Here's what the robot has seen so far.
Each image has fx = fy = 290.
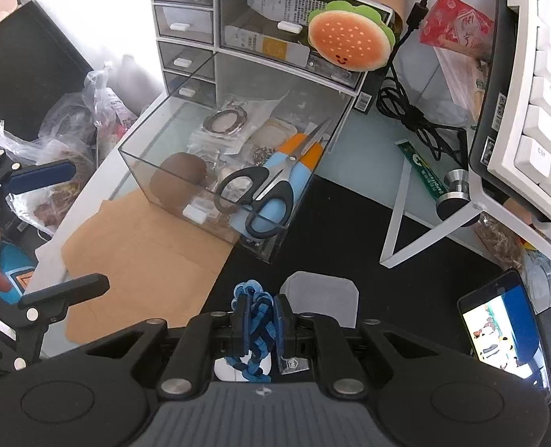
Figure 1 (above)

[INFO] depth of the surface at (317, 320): 0.096m
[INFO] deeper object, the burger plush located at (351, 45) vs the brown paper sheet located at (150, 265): the brown paper sheet
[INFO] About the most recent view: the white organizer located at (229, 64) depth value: 0.267m
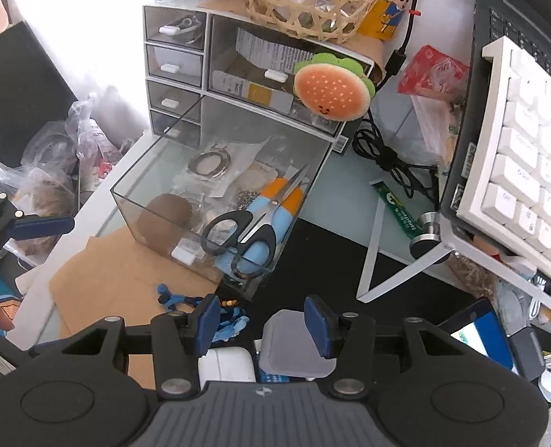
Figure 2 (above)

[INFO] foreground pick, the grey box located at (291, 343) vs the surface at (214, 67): the grey box located at (291, 343)
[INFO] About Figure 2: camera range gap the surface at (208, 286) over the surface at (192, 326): 0.185m
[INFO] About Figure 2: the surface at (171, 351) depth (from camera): 0.067m
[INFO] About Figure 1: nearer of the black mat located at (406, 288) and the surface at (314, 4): the surface at (314, 4)
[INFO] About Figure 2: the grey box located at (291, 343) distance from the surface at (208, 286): 0.106m
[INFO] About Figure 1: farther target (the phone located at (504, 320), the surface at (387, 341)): the phone located at (504, 320)
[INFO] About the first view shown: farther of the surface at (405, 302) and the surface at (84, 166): the surface at (84, 166)
